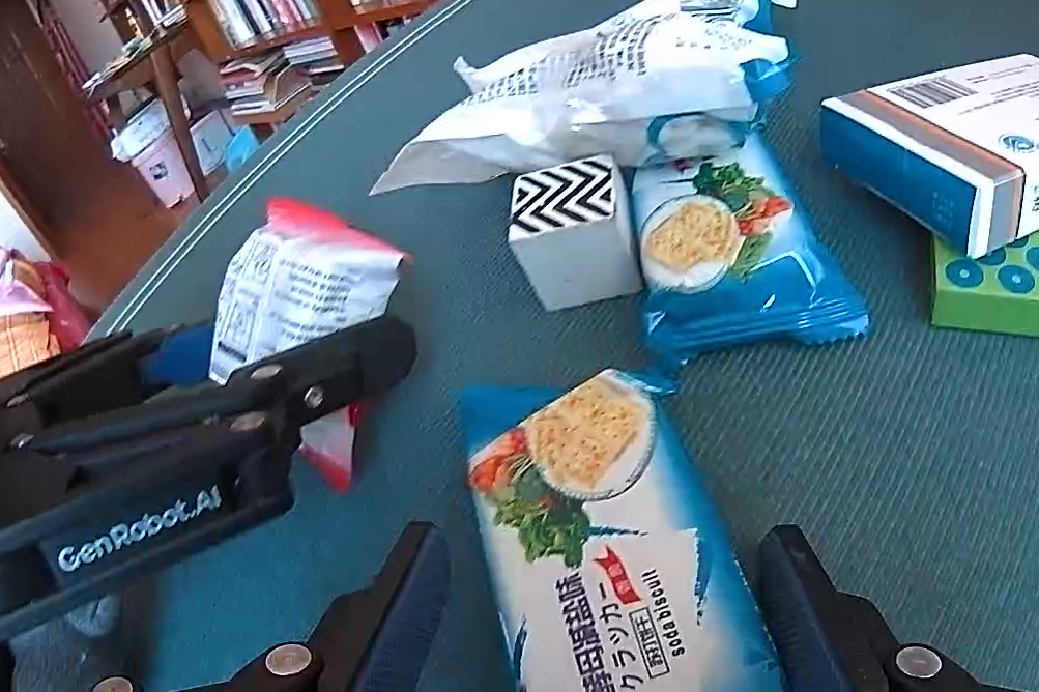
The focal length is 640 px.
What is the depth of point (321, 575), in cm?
15.4
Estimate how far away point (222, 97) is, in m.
2.101
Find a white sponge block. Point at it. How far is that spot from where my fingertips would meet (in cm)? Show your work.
Where the fingertips would meet: pixel (606, 542), depth ≈ 12.9 cm
White sponge block: pixel (572, 242), depth ≈ 16.7 cm
Ahead = object depth - fingertip depth = 16.7 - 12.9 = 3.8 cm
Right of the fingertips ≈ -0.9 cm
Down from the fingertips ≈ -6.9 cm
Straight-line distance = sqrt(ahead^2 + right^2 + down^2) = sqrt(3.8^2 + (-0.9)^2 + (-6.9)^2) = 7.9 cm
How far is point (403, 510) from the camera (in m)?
0.160
